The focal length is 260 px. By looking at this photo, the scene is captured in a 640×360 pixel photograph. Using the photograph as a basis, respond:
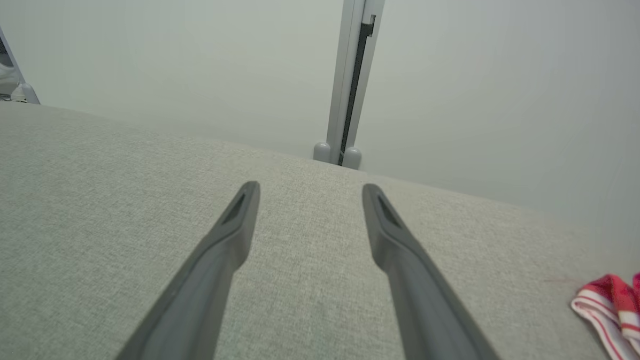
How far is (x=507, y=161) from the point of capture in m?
0.53

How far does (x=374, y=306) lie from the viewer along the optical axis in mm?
164

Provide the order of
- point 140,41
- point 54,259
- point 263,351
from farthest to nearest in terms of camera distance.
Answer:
point 140,41
point 54,259
point 263,351

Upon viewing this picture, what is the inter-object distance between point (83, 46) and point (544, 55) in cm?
100.6

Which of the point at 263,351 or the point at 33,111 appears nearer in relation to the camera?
the point at 263,351

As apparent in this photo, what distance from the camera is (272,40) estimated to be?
514 mm

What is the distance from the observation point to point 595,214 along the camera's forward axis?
53.5 cm

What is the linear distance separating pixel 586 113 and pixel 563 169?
0.368ft

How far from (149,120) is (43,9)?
36.6cm

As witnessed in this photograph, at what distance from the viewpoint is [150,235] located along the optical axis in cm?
18.8

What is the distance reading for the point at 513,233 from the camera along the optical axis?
9.84 inches

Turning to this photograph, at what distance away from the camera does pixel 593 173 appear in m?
0.49

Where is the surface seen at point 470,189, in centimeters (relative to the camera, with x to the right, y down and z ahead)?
(33.1, 1.9, 58.5)

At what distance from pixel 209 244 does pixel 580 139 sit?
25.53 inches

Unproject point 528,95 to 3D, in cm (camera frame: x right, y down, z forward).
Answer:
(36.6, -14.8, 45.8)

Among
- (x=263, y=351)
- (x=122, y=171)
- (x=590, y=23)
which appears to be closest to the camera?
(x=263, y=351)

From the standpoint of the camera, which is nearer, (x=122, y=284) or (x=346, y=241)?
(x=122, y=284)

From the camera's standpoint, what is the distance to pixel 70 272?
15.6 centimetres

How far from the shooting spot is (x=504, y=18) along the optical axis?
409mm

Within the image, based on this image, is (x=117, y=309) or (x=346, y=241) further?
(x=346, y=241)

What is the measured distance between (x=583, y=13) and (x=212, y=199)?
58.1cm

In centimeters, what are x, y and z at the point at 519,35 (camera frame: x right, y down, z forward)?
(32.1, -23.4, 41.6)

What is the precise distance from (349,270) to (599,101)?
551 millimetres
